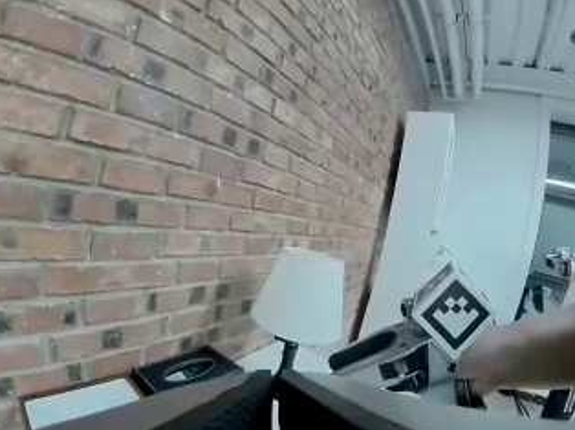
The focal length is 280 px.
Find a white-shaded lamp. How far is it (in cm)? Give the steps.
Position in the image: (301, 301)
Opposite edges: (298, 247), (298, 346)
Size in the image = 346 − 247 = 99 px
Actual size ≈ 20.9 cm
Depth = focal length × actual size / size in the image = 280 × 20.9 / 99 = 59.1 cm
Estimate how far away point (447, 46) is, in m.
1.552
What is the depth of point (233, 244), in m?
0.660
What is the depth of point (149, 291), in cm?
50.1
